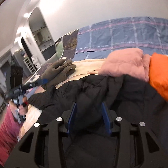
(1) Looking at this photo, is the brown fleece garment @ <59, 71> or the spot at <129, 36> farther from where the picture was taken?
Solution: The spot at <129, 36>
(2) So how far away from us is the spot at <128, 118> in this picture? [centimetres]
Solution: Roughly 18.0 cm
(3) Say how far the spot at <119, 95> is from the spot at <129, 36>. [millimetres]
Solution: Roughly 816 mm
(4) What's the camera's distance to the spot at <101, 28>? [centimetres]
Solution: Roughly 84.8 cm
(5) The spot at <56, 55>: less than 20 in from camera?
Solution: No
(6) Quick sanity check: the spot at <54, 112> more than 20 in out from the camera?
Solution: No
